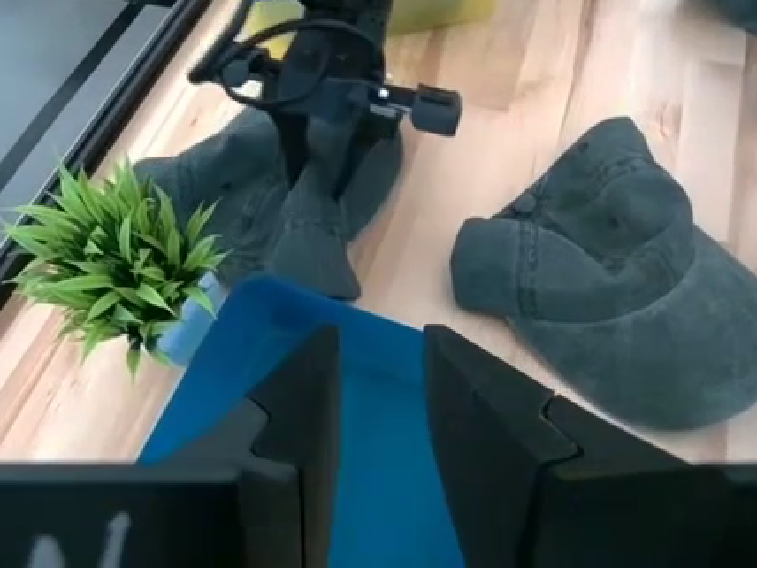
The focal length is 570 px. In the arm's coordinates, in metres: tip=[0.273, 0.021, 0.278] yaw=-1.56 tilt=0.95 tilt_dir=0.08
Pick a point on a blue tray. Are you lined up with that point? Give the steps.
Blue tray: at (391, 531)
Going straight down, the gripper lands at: (393, 557)
Gap right in the image ≈ -0.001 m
Gap up in the image ≈ 0.015 m
Image right, in the arm's axes = (cos(yaw), sin(yaw)) = (cos(-1.56), sin(-1.56)) = (0.011, -1.000)
Image up, in the arm's axes = (-sin(yaw), cos(yaw)) = (1.000, 0.011)
Move = gap right × image right + gap up × image up = -0.001 × (0.011, -1.000) + 0.015 × (1.000, 0.011) = (0.015, 0.001) m
New position = tip + move = (0.273, 0.021) + (0.015, 0.001) = (0.288, 0.022) m
Distance to move = √(0.015² + 0.001²) = 0.015 m
Lined up (within 0.02 m)? 0.015 < 0.02, so yes
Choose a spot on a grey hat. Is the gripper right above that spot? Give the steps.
Grey hat: at (285, 229)
Going straight down, the gripper lands at: (393, 557)
Gap right in the image ≈ -0.069 m
Gap up in the image ≈ 0.217 m
Image right, in the arm's axes = (cos(yaw), sin(yaw)) = (cos(-1.56), sin(-1.56)) = (0.011, -1.000)
Image up, in the arm's axes = (-sin(yaw), cos(yaw)) = (1.000, 0.011)
Move = gap right × image right + gap up × image up = -0.069 × (0.011, -1.000) + 0.217 × (1.000, 0.011) = (0.216, 0.071) m
New position = tip + move = (0.273, 0.021) + (0.216, 0.071) = (0.489, 0.092) m
Distance to move = √(0.216² + 0.071²) = 0.227 m
Lined up (within 0.02 m)? 0.227 ≥ 0.02, so no
